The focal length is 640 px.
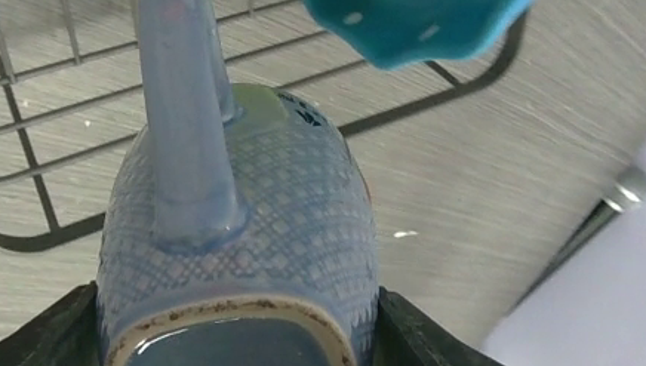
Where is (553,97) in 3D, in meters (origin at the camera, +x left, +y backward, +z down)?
(-0.192, -0.574, -0.072)

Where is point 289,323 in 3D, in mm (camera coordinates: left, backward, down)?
(6, -112, 25)

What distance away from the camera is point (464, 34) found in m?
0.20

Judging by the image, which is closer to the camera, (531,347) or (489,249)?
(489,249)

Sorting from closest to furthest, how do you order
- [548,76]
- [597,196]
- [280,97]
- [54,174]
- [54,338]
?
[54,338] < [280,97] < [54,174] < [548,76] < [597,196]

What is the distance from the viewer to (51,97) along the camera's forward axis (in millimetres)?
308

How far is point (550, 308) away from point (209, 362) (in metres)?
0.76

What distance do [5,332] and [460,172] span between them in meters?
0.38

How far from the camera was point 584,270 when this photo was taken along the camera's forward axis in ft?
2.58

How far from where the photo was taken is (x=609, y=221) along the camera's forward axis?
774 mm

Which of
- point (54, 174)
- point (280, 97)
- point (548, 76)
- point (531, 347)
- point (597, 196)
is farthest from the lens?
point (531, 347)

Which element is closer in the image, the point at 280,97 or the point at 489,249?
the point at 280,97

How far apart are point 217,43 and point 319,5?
0.14m

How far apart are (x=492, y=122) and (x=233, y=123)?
43.7 cm

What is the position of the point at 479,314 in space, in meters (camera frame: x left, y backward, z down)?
(-0.175, -0.745, 0.151)

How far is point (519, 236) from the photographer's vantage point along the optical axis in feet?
2.25

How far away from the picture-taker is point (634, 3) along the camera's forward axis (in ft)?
1.85

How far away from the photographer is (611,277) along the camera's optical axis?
767 millimetres

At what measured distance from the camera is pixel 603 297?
2.520ft

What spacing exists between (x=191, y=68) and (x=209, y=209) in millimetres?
27

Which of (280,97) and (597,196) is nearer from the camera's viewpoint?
(280,97)

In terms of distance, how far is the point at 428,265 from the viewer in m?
0.62
